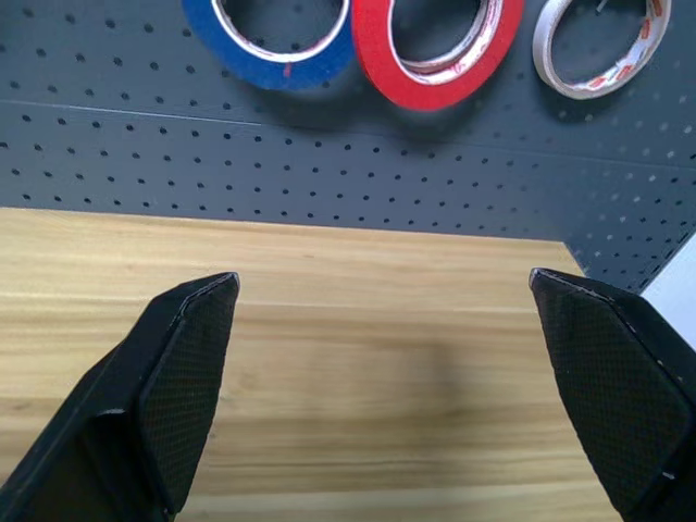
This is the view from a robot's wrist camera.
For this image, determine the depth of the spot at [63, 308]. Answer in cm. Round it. Approx. 27 cm.
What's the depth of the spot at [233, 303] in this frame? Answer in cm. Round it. Approx. 10 cm.
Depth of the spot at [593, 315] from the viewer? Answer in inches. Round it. Approx. 3 in.
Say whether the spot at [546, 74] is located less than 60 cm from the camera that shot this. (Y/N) Y.
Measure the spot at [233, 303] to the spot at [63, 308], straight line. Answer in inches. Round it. Approx. 9 in.
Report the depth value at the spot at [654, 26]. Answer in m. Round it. Approx. 0.28 m.
